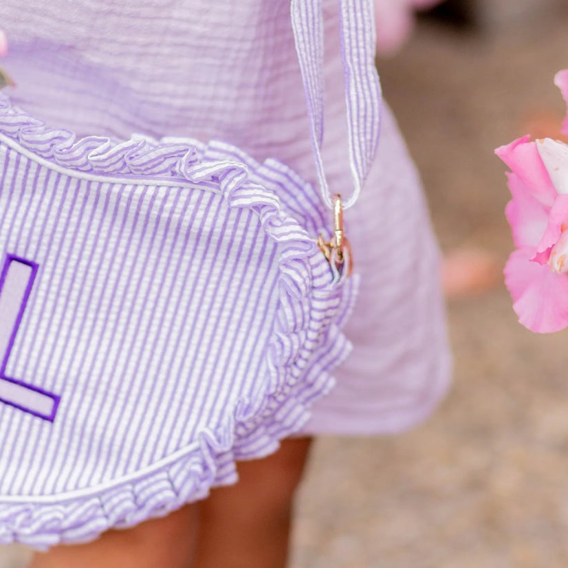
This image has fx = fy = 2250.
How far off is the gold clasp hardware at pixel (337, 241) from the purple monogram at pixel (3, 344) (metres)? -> 0.151 m
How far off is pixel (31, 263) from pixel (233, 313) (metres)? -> 0.090 m
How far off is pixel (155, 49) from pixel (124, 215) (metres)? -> 0.078 m
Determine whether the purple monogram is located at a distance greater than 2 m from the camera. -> no
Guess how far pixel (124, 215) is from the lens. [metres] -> 0.964 m
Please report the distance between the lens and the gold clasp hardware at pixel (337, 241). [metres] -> 0.952 m
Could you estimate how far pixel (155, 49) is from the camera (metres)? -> 0.984 m
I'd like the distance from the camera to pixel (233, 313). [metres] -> 0.968 m
